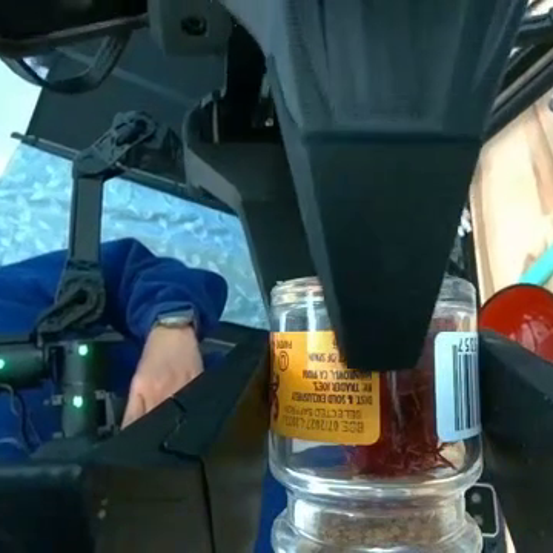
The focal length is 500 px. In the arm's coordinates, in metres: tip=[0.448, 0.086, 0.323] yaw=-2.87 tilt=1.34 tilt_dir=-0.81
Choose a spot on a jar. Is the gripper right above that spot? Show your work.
Jar: pixel (374, 430)
Spot straight below the gripper: right of the picture
Error right in the picture: about 0.014 m (as if seen from straight overhead; perspective puts the point's pixel left of the landing spot)
Error up in the picture: about -0.024 m
Picture right, in the arm's axes = (cos(yaw), sin(yaw)) = (cos(-2.87), sin(-2.87)) = (-0.963, -0.268)
Picture up, in the arm's axes = (-sin(yaw), cos(yaw)) = (0.268, -0.963)
Move = error right * picture right + error up * picture up = 0.014 * (-0.963, -0.268) + (-0.024) * (0.268, -0.963) = (-0.020, 0.019) m
Target = tip + move = (0.448, 0.086) + (-0.020, 0.019) = (0.428, 0.105) m
Distance to move = sqrt((-0.020)^2 + 0.019^2) = 0.028 m
Lined up (within 0.02 m)? 0.028 >= 0.02, so no
